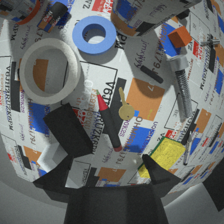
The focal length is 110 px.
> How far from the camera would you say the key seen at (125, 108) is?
Around 17.2 cm.
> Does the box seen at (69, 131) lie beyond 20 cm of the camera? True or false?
false
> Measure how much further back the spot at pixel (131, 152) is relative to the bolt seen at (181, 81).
Just about 7.2 cm.
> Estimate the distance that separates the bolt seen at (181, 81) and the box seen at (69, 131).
~19.8 cm
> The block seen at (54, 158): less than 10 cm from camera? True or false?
false
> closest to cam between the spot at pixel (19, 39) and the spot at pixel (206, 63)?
It looks like the spot at pixel (19, 39) is nearer.
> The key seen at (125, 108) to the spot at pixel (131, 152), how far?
Approximately 10.6 cm.
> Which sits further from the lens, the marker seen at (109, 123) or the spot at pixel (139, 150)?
The more distant is the spot at pixel (139, 150).
